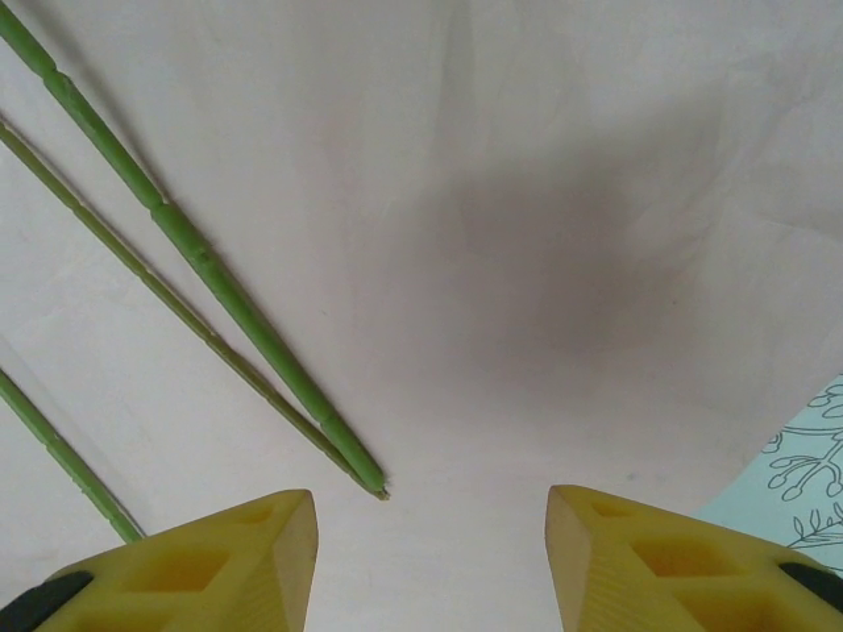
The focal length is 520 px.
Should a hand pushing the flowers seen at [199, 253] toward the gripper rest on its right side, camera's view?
No.
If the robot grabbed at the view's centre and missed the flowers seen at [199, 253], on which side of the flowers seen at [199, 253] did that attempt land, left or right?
Right.
